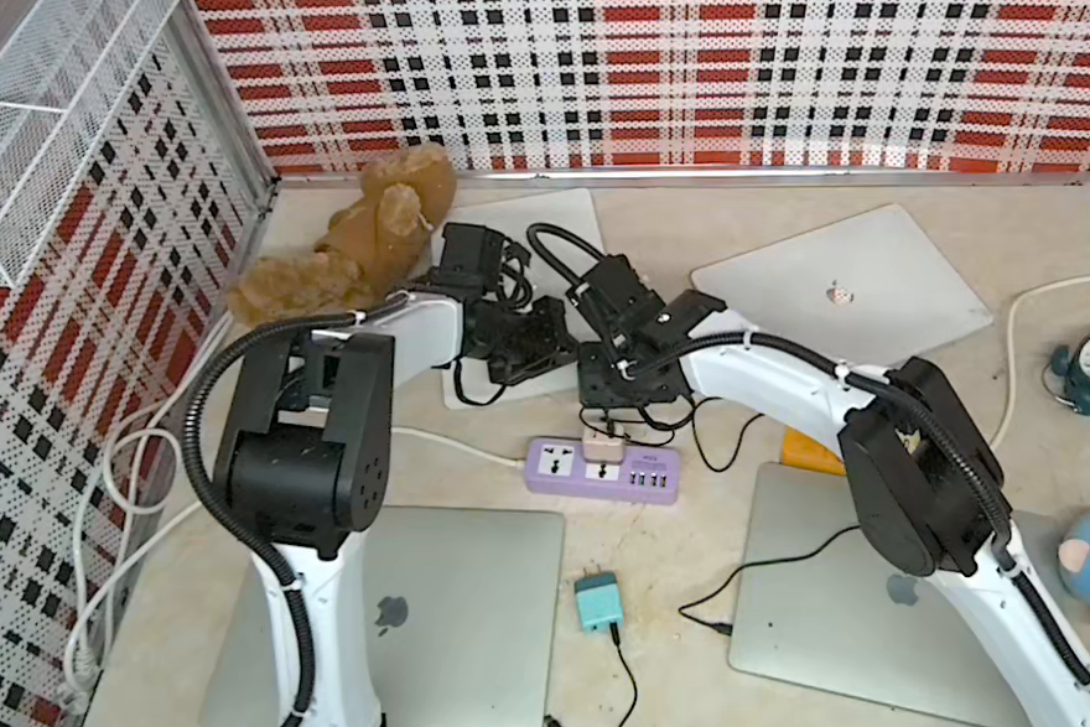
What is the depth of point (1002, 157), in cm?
126.2
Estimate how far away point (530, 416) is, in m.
1.001
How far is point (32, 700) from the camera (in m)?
0.822
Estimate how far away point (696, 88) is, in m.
1.200
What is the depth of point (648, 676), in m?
0.836
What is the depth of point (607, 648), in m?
0.840
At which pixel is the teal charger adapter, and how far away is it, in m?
(600, 605), 0.853 m
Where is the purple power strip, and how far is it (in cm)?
(555, 465), 93.6 cm
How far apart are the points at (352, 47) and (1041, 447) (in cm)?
92.9
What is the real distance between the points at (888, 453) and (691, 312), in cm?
22.7
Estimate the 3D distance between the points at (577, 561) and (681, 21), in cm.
63.5
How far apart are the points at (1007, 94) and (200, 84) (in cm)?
101.8
